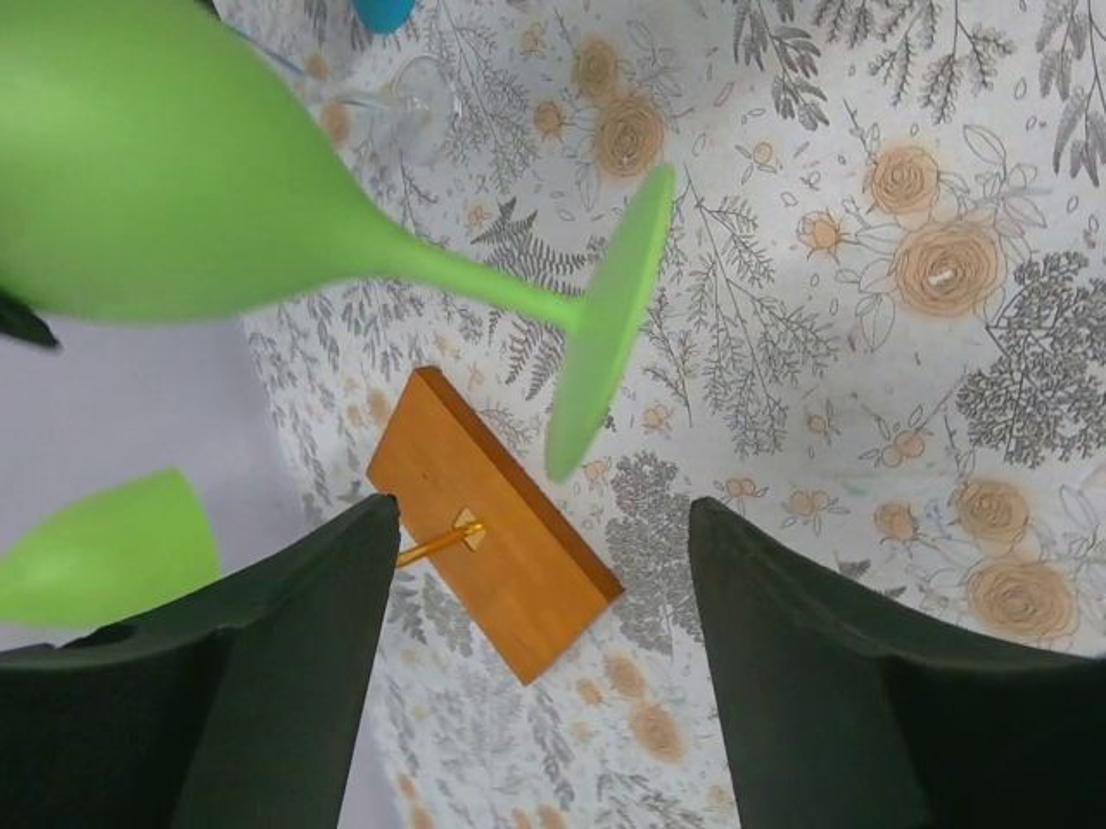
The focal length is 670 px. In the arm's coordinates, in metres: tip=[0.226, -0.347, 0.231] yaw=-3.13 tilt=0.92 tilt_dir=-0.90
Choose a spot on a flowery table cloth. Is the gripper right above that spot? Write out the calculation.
Flowery table cloth: at (870, 358)
Where the gripper would land: (839, 390)
Error right in the image ≈ 0.012 m
Error up in the image ≈ 0.016 m
Image right, in the arm's axes = (cos(yaw), sin(yaw)) = (cos(-3.13), sin(-3.13)) = (-1.000, -0.012)
Image up, in the arm's axes = (-sin(yaw), cos(yaw)) = (0.012, -1.000)
Move = error right · image right + error up · image up = 0.012 · (-1.000, -0.012) + 0.016 · (0.012, -1.000) = (-0.012, -0.016) m
Target = tip + move = (0.226, -0.347) + (-0.012, -0.016) = (0.214, -0.363) m
Length of the move = √((-0.012)² + (-0.016)²) = 0.02000 m
Lined up (within 0.02 m)? 0.02000 ≥ 0.02, so no
